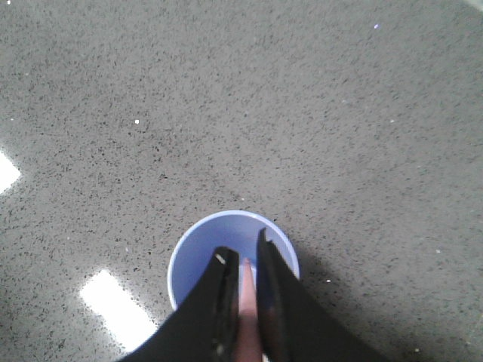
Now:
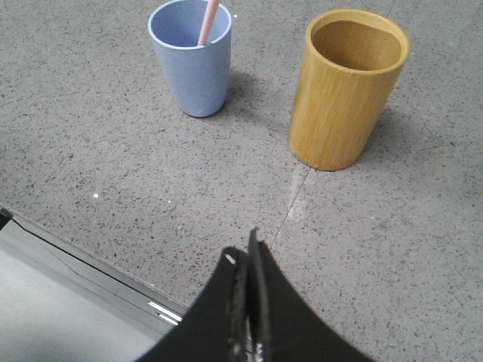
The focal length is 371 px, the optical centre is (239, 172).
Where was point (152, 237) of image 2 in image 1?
out of view
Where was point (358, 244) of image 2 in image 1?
out of view
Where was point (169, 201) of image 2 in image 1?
out of view
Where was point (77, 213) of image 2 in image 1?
out of view
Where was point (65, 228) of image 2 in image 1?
out of view
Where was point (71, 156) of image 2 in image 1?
[60, 345]
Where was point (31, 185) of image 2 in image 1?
out of view
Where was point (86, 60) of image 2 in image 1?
[117, 178]
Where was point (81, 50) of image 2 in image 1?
[114, 159]
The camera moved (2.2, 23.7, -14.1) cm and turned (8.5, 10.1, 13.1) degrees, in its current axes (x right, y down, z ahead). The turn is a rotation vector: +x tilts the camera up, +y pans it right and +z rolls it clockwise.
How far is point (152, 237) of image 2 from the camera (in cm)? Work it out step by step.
In image 1: out of view, so can't triangulate
Depth ≈ 34.4 cm
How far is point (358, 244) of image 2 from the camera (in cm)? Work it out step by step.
In image 1: out of view, so can't triangulate
Depth ≈ 34.0 cm
